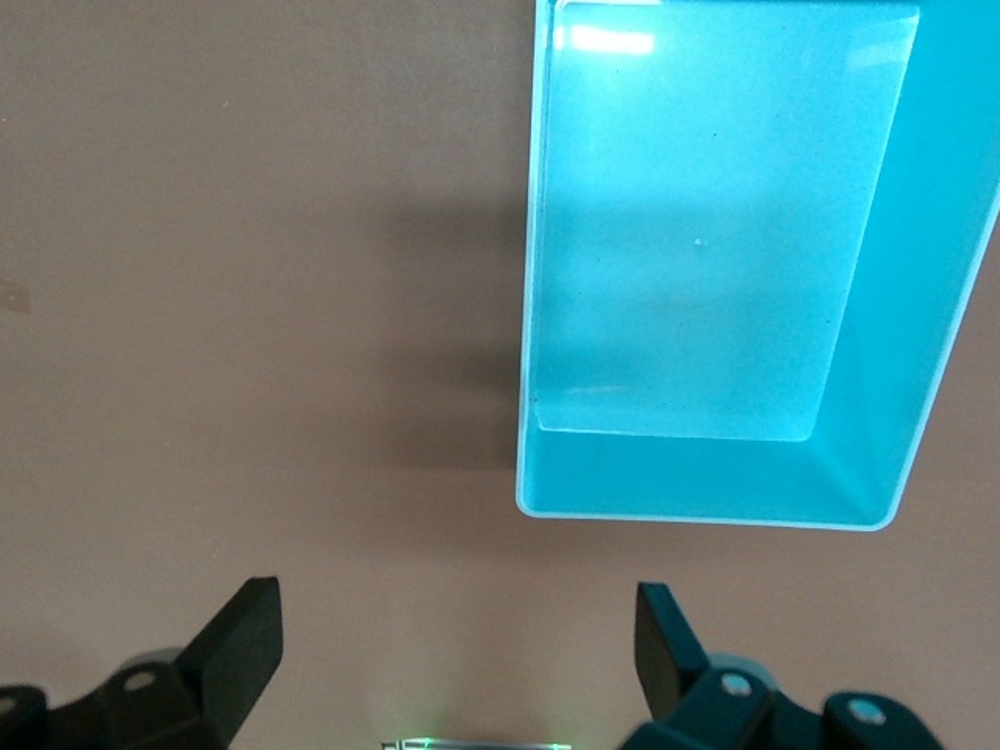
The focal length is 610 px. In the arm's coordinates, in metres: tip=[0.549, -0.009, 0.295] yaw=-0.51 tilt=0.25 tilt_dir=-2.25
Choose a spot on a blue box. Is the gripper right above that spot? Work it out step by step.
Blue box: pixel (766, 178)
Going straight down, the gripper lands at: (501, 314)
Gap right in the image: about 0.176 m
Gap up in the image: about 0.094 m
Image right, in the arm's axes = (cos(yaw), sin(yaw)) = (cos(-0.51), sin(-0.51)) = (0.873, -0.488)
Image up, in the arm's axes = (-sin(yaw), cos(yaw)) = (0.488, 0.873)
Move = gap right * image right + gap up * image up = 0.176 * (0.873, -0.488) + 0.094 * (0.488, 0.873) = (0.200, -0.004) m
Goal = tip + move = (0.549, -0.009) + (0.200, -0.004) = (0.749, -0.013) m
Distance to move = sqrt(0.200^2 + (-0.004)^2) = 0.200 m
Lined up (within 0.02 m)? 0.200 >= 0.02, so no
